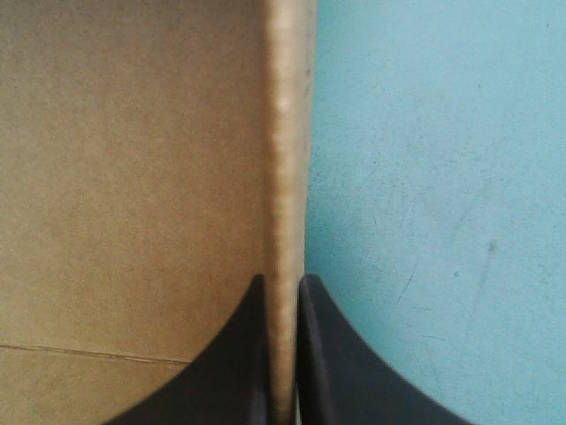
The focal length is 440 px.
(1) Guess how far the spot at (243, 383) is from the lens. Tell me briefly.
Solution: Estimated at 2.8 inches.
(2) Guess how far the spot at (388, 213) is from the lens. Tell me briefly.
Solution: Estimated at 15.1 inches.
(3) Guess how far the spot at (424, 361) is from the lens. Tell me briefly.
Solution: Estimated at 13.8 inches.
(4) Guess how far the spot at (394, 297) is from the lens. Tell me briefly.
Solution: Estimated at 14.4 inches.
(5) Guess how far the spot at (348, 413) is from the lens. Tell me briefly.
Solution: Estimated at 2.4 inches.
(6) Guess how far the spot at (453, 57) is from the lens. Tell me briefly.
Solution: Estimated at 16.1 inches.
